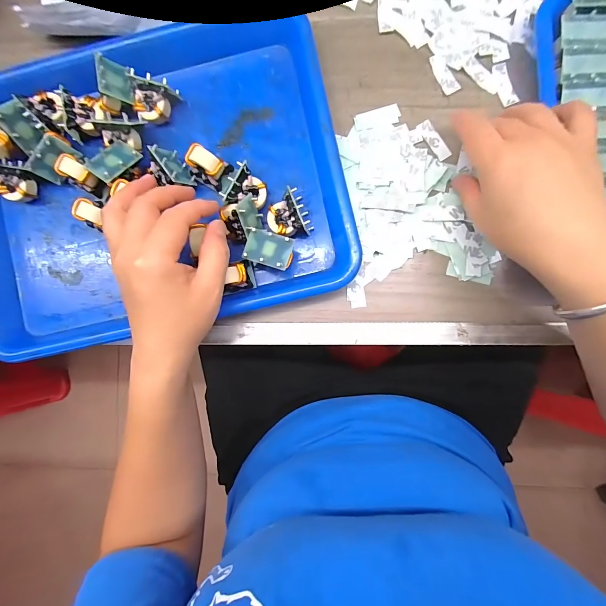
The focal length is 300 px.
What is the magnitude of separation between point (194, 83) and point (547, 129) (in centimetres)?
28.6

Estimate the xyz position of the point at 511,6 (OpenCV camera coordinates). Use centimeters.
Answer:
(18.3, -26.0, 26.4)

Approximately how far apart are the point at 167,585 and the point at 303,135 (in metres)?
0.37

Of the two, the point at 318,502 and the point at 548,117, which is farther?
the point at 318,502

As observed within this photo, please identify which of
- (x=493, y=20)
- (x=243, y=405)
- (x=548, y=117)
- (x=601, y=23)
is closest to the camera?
(x=548, y=117)

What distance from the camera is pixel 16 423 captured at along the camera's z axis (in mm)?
1429

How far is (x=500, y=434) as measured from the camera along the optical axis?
0.39m

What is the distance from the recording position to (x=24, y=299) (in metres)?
0.28

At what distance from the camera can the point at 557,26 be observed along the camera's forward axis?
23.7 centimetres

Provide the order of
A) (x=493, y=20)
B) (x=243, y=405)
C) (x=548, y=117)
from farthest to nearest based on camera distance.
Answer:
(x=243, y=405)
(x=493, y=20)
(x=548, y=117)

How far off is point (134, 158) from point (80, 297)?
13.6cm

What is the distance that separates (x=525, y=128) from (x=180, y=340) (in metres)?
0.27

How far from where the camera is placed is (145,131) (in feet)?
0.90

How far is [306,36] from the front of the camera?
24.6 cm

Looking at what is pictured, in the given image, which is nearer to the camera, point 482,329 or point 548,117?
point 548,117

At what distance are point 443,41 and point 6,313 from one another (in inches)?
18.06

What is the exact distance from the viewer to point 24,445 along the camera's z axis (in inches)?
58.08

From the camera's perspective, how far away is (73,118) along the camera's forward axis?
0.26 metres

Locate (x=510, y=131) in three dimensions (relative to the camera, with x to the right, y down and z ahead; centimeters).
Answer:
(14.1, -11.7, 20.5)

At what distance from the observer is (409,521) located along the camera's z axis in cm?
19.5

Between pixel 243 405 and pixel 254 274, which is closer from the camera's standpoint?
pixel 254 274

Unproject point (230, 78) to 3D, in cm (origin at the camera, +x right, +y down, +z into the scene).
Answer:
(-6.7, -20.8, 27.8)

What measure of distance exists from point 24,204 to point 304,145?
26.9cm
